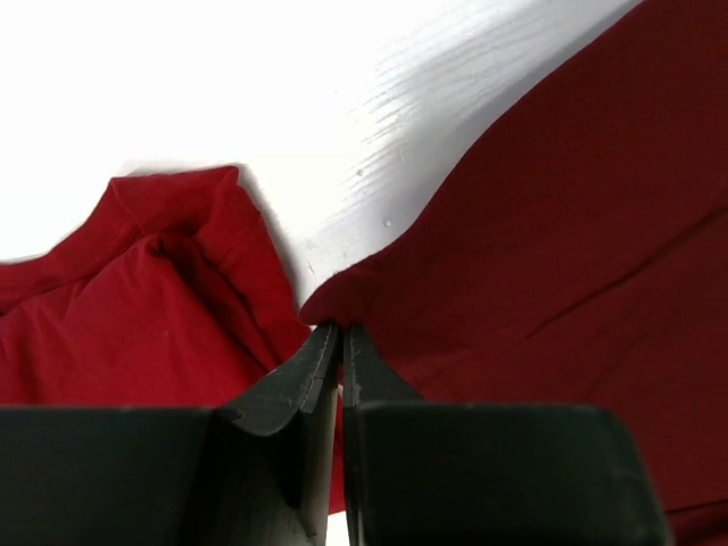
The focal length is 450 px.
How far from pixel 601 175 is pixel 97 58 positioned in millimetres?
257

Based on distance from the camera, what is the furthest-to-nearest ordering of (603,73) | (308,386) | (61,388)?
(61,388)
(603,73)
(308,386)

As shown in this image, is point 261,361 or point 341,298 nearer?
point 341,298

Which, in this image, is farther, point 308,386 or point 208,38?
point 208,38

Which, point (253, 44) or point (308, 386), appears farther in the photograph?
point (253, 44)

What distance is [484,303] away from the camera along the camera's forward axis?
0.746 ft

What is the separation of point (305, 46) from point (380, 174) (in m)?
0.070

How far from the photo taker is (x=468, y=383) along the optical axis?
0.818 feet

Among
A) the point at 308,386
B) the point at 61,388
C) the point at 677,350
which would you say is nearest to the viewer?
the point at 308,386

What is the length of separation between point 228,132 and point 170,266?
76mm

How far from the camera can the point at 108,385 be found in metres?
0.261

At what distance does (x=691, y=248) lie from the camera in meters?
0.216

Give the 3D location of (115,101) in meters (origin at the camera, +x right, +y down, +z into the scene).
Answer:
(-0.129, -0.094, 0.232)

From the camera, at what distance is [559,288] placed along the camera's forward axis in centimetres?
22.8

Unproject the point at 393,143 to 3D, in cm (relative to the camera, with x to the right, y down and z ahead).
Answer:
(1.7, -6.8, 22.1)

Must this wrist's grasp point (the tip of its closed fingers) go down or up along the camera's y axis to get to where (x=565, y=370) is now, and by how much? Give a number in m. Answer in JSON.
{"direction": "down", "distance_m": 0.033}

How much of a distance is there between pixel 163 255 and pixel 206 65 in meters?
0.097

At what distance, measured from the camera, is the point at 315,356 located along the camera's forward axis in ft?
0.354

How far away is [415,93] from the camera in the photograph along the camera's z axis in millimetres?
211

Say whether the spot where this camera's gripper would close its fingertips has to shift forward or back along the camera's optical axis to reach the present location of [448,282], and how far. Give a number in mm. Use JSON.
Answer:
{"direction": "forward", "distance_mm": 69}

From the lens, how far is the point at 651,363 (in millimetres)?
242

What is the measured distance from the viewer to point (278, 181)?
236 mm

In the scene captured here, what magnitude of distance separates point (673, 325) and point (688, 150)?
0.298 ft

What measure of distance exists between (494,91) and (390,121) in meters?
0.050

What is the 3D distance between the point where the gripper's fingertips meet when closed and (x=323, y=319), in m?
0.008

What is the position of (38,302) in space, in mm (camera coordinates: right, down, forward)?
(-186, 13, 254)

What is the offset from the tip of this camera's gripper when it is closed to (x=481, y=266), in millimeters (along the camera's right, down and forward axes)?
(66, -23, 71)
